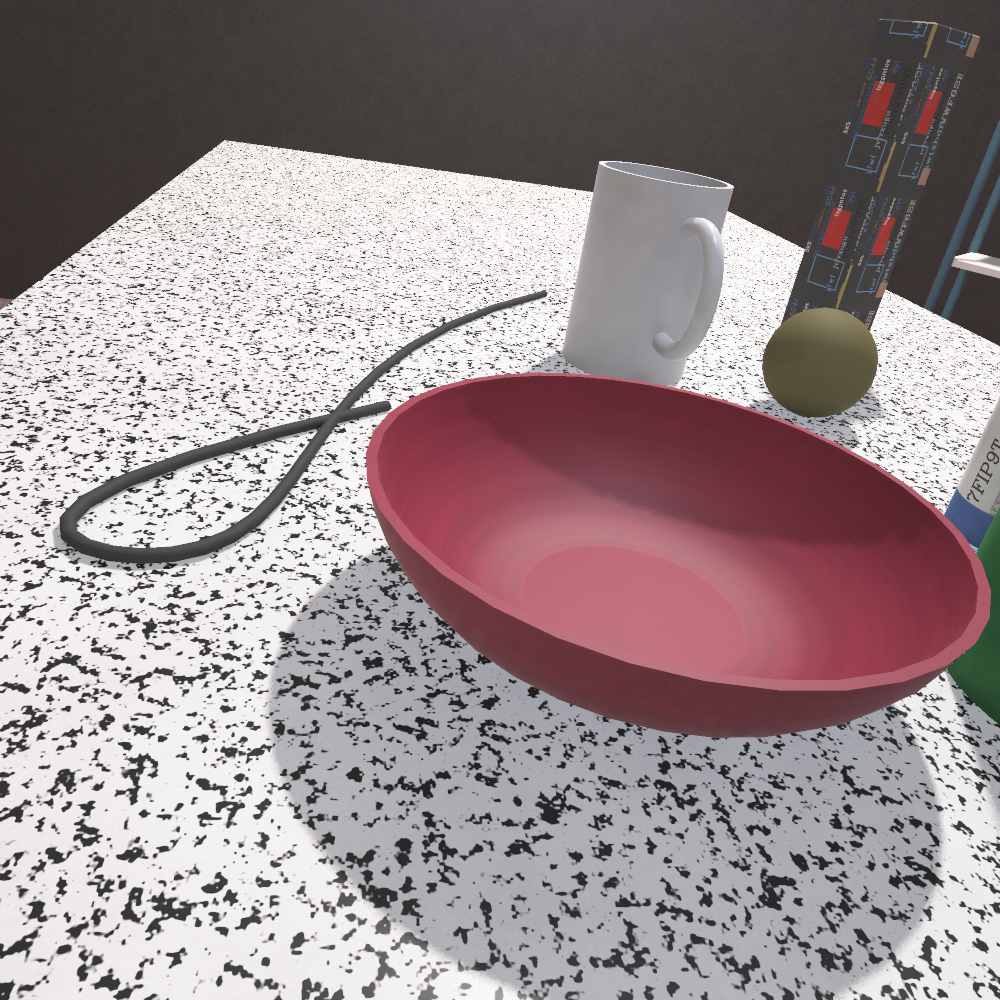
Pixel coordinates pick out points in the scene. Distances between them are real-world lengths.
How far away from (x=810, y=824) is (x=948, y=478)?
10.30 inches

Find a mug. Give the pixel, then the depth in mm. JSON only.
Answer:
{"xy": [647, 272], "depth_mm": 412}

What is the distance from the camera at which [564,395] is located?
0.972 ft

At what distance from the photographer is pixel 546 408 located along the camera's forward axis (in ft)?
0.97

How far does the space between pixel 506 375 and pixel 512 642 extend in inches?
5.44

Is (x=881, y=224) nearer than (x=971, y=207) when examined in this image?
Yes

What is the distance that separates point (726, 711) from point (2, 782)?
0.485ft

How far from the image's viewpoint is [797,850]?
0.18 m

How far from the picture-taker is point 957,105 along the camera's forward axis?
9.606 feet

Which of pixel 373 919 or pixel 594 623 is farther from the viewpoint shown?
pixel 594 623

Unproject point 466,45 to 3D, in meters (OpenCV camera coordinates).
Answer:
(-0.112, -1.523, 2.726)

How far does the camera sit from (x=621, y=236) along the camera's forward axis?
41.0 centimetres

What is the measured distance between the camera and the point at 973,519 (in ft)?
1.08

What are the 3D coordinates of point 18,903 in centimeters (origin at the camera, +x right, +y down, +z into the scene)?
(-8.6, 7.2, 14.5)

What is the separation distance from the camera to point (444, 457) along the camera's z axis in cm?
26.5

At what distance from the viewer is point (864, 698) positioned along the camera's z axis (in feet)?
0.54

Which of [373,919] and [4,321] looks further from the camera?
[4,321]

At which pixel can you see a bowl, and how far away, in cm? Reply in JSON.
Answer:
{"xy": [671, 553], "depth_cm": 28.0}
